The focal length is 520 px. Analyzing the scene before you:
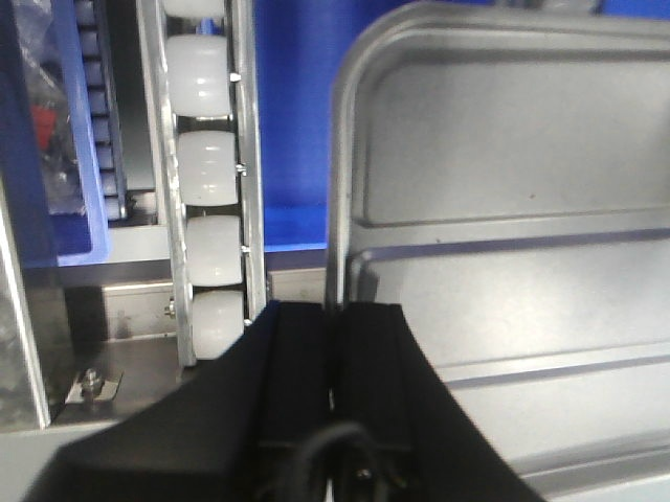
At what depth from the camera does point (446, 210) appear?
13.7 cm

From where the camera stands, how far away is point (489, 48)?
0.111m

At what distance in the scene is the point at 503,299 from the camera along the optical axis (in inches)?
5.93

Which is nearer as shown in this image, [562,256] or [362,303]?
[362,303]

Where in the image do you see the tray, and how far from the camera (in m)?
(503,209), 0.142 m

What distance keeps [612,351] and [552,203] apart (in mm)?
56

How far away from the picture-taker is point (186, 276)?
0.734 ft

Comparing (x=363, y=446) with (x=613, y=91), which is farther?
(x=613, y=91)

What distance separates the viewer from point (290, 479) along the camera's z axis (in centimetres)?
7.3

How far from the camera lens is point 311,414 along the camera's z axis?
0.264 ft

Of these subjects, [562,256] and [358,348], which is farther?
[562,256]

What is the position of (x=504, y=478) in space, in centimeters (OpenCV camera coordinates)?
(2.2, 3.1, 6.4)

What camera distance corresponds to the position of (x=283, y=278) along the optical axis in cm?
27.7

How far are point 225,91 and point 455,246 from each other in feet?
0.374

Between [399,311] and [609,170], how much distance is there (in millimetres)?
75

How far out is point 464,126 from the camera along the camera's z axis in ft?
0.398

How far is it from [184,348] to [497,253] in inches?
5.90

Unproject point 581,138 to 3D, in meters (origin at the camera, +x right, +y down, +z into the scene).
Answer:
(0.068, -0.023, 0.136)
